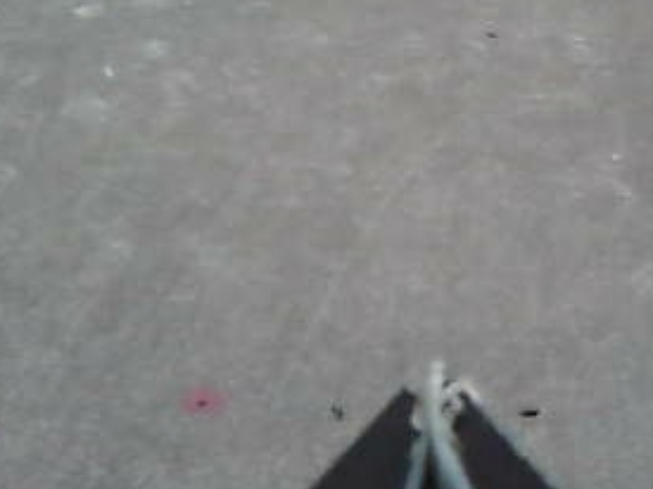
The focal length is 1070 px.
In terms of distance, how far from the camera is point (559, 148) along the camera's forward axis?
40.9cm

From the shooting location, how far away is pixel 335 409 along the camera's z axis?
0.984 feet

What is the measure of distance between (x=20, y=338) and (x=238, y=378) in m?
0.07

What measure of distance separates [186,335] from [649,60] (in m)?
0.26

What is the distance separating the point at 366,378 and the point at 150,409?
0.06 metres

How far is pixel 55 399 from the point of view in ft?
1.00

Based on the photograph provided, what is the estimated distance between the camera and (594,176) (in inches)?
15.48

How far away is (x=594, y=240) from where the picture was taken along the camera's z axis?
0.36 metres

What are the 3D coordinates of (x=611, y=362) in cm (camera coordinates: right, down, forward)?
(8.5, 3.5, 31.3)

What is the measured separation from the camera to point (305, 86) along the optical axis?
45.0 centimetres

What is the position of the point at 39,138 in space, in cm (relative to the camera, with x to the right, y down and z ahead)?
(-10.7, -4.0, 41.4)

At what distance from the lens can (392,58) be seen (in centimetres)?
47.1

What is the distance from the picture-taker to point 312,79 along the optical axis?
0.45m

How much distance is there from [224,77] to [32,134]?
8.3 cm

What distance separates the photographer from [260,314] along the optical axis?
332 millimetres

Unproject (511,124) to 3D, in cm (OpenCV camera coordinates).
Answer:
(7.4, -4.8, 42.5)

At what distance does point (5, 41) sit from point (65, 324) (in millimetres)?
197
